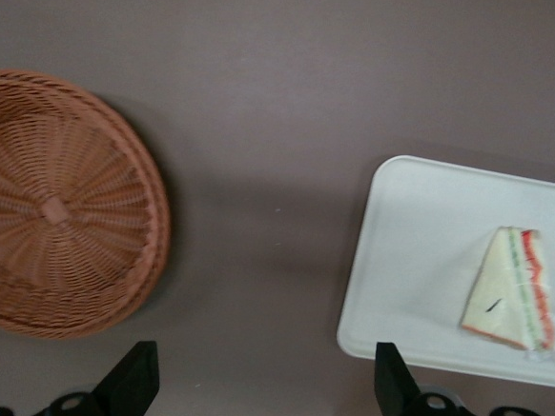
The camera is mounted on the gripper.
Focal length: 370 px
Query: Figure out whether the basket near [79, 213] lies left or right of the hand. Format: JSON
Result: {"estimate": "left"}
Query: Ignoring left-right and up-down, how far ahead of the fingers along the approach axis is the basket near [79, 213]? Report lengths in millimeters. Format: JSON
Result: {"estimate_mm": 278}
